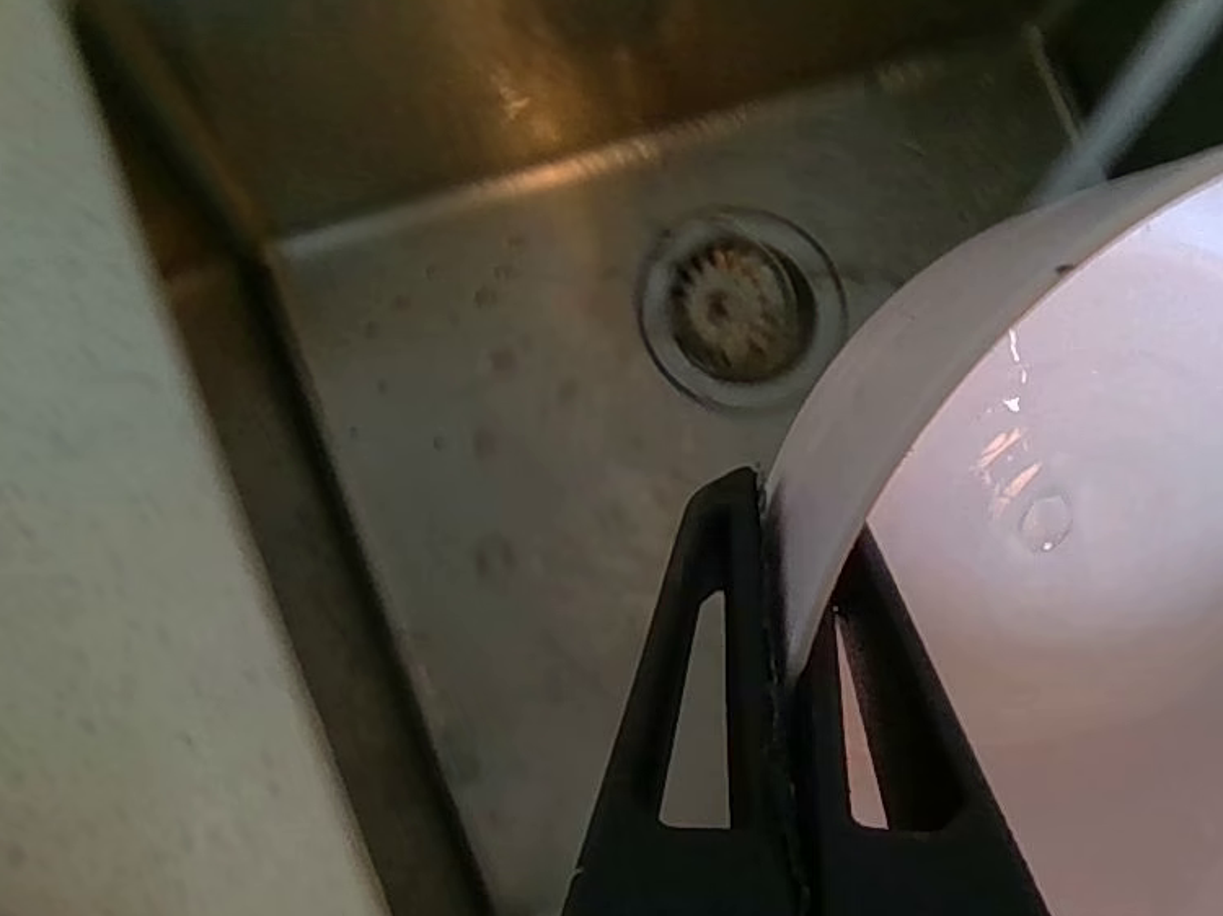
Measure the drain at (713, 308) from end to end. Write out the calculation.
Physical span ~ 11.5 cm
Opposite edges: (640, 308), (843, 308)
Span in the image = 843 - 640 = 203 px
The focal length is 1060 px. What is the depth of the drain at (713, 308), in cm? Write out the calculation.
Distance from the camera = focal length * physical span / span in the image = 1060 * 11.5 / 203 = 60.0 cm
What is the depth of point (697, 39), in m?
0.507
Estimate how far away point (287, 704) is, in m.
0.308
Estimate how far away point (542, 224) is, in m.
0.566
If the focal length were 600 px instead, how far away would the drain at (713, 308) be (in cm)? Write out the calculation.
Distance from the camera = focal length * physical span / span in the image = 600 * 11.5 / 203 = 34.0 cm
